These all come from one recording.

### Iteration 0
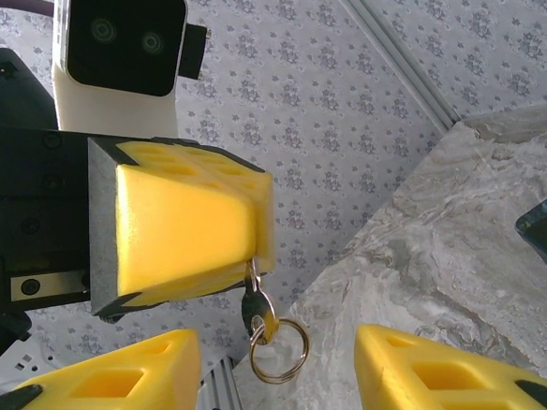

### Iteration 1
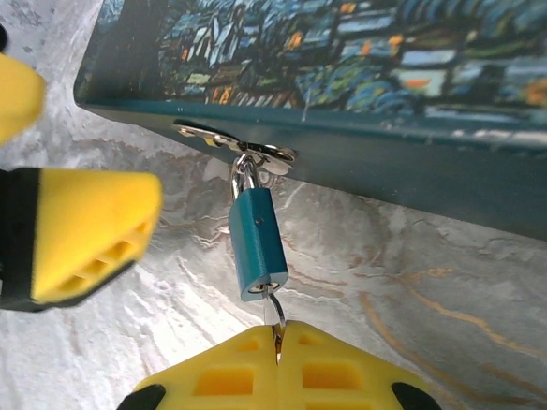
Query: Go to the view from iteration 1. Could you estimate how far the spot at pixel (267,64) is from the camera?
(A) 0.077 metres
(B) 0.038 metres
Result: A
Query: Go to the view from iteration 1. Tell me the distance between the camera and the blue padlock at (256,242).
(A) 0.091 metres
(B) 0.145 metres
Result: A
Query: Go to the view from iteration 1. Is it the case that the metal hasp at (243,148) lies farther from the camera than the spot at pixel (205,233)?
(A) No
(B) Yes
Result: A
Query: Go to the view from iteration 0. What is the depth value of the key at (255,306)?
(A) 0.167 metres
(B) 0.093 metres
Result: B
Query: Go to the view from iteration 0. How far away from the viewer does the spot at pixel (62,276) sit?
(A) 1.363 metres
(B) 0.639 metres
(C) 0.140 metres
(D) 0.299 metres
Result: C
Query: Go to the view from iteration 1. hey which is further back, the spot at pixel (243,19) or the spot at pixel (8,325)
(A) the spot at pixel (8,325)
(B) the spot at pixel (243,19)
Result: A
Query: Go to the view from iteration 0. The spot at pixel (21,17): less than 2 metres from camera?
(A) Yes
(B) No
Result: A
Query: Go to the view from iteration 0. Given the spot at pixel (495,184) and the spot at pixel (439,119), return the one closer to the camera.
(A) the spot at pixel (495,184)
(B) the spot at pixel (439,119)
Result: A
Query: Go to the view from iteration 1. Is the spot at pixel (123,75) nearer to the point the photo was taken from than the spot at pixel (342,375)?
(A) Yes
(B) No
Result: B
